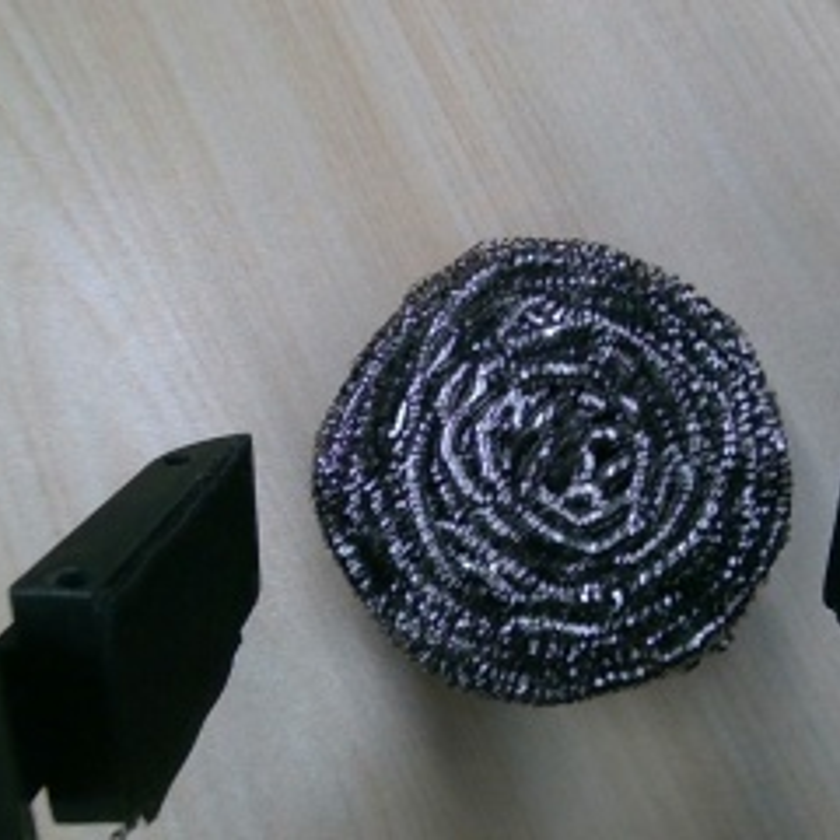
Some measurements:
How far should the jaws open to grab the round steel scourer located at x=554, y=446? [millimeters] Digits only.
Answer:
56
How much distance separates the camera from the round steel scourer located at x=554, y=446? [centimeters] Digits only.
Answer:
8.9
